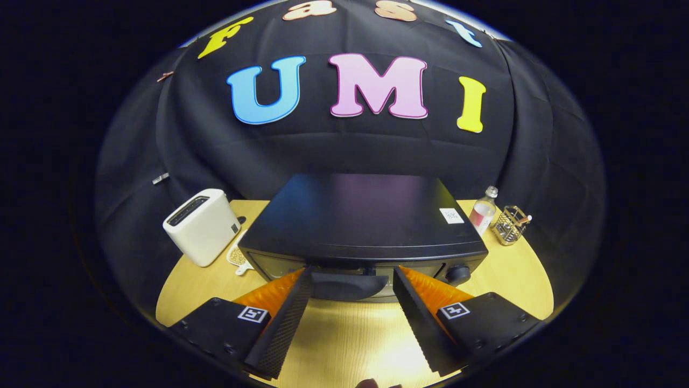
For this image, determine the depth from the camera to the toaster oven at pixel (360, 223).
21.1 centimeters.

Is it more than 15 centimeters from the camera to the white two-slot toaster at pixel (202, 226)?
Yes.

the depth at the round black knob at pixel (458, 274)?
16.2 centimeters.

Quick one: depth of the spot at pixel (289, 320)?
7.7 centimeters.

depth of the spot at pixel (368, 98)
52.0 centimeters.

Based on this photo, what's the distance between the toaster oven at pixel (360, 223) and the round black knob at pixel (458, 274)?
14.2 centimeters.

